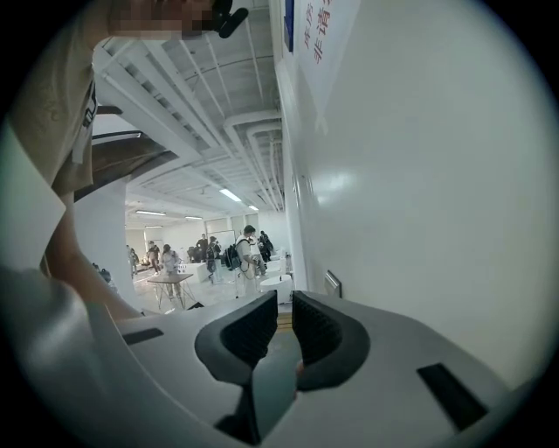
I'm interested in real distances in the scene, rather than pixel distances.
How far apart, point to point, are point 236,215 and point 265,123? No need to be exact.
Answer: 398 centimetres.
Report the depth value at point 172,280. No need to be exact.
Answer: 233 centimetres.
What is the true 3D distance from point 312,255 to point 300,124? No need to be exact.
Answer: 39 centimetres.
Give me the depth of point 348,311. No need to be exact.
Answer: 7 centimetres.
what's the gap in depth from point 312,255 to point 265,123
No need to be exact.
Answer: 69 centimetres.
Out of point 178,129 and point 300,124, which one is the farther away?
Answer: Point 178,129.
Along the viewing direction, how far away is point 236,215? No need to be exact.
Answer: 469 centimetres.
